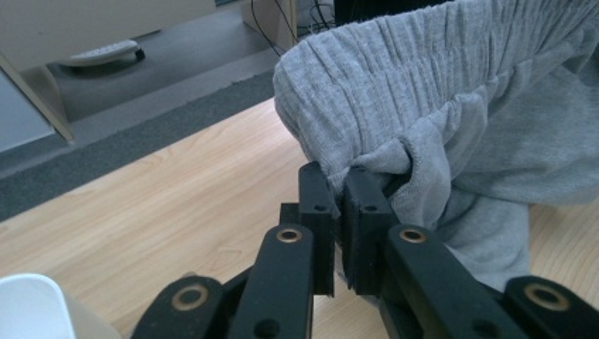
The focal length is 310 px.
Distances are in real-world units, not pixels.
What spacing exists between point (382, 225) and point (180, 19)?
4.836 feet

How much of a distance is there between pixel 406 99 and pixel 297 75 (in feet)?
0.16

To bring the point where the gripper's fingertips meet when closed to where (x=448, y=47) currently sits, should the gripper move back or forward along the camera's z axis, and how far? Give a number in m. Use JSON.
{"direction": "forward", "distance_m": 0.020}

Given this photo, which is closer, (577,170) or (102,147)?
(577,170)

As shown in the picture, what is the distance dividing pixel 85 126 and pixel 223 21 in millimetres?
1106

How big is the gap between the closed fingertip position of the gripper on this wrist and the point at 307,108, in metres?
0.03

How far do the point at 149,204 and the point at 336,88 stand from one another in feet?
0.96

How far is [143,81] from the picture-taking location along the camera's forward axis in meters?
1.58

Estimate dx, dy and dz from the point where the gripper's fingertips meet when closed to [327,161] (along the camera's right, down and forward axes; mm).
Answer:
(0, -10, 0)

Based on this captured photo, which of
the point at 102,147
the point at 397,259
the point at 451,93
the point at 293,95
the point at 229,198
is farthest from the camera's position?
the point at 102,147

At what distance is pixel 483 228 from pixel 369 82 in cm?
15.6

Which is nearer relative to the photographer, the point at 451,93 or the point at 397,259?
the point at 397,259

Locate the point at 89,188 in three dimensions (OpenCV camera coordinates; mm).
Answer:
(-245, 22, 353)

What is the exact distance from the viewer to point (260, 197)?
13.25 inches

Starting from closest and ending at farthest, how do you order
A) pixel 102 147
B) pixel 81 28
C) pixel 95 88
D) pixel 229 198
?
pixel 229 198 < pixel 81 28 < pixel 102 147 < pixel 95 88

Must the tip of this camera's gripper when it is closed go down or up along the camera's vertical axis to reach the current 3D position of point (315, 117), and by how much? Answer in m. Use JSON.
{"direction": "up", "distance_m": 0.026}

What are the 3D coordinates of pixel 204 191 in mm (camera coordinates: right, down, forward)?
(-108, 25, 345)

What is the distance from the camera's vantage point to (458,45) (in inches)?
5.35

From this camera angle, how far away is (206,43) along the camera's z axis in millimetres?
1824

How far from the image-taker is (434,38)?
5.18 inches

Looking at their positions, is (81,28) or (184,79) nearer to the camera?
(81,28)

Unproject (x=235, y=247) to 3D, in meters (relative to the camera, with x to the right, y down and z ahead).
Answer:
(-0.063, 0.076, 0.297)

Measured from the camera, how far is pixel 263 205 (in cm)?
32.9

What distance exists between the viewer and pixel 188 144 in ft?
1.30

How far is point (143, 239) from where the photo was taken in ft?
1.01

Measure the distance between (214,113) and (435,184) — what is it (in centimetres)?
134.9

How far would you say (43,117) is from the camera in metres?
1.19
